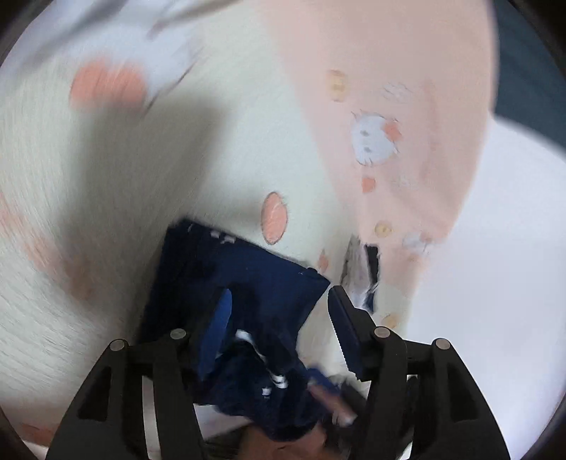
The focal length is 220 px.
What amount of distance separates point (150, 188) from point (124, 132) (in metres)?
0.034

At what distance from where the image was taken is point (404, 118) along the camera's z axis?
0.376 metres

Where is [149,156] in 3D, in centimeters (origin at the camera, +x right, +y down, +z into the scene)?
(-6.9, -4.2, 9.5)

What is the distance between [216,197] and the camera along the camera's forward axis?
0.141 metres

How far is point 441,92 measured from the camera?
10.89 inches

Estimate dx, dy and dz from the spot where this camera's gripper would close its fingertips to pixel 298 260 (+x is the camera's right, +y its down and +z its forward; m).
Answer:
(0.023, -0.007, 0.128)

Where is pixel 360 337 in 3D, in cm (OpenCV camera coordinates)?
(3.2, 4.0, 7.5)

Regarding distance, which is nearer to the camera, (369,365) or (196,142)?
(369,365)

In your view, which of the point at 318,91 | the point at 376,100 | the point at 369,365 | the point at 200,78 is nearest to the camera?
the point at 369,365

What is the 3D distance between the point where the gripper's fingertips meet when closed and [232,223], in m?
0.062

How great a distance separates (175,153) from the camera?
10.9 cm

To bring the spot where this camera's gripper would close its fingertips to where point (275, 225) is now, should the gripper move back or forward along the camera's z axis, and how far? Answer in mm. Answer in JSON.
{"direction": "forward", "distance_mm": 77}

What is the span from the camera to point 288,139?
0.681ft

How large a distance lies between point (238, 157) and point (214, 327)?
0.119 m

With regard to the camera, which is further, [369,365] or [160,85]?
[160,85]

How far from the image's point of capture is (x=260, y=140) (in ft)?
0.563

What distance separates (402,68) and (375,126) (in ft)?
0.547

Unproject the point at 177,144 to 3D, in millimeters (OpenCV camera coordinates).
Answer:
(-59, -53, 108)

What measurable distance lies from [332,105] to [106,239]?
1.150 feet

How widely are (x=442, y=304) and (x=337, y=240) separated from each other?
57.7cm

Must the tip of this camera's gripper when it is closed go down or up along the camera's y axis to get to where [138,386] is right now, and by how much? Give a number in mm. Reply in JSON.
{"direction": "down", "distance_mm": 21}

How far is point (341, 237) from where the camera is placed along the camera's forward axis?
0.405m

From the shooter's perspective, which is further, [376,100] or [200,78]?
[376,100]

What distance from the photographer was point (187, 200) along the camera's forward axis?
0.121 meters

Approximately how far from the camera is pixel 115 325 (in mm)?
84

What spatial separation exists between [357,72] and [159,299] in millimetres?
468

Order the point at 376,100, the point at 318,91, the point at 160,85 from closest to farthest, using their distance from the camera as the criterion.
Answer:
1. the point at 160,85
2. the point at 318,91
3. the point at 376,100
